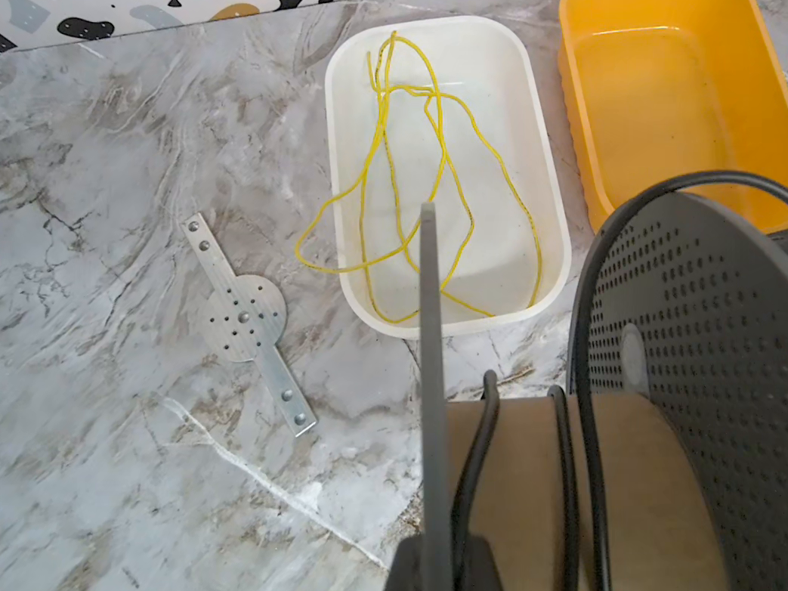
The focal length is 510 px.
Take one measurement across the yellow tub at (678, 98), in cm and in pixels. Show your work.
Physical size: about 17.5 cm
Opposite edges: (567, 106), (782, 70)
Size in the image = sqrt((782 - 567)^2 + (106 - 70)^2) = 218 px
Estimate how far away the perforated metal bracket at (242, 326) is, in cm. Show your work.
Physical size: about 6.5 cm
Opposite edges: (204, 336), (285, 315)
Size in the image = sqrt((285 - 204)^2 + (336 - 315)^2) = 84 px
Depth = focal length * physical size / size in the image = 510 * 6.5 / 84 = 39.5 cm
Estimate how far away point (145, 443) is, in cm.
38.2
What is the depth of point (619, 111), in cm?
46.0
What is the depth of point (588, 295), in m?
0.17
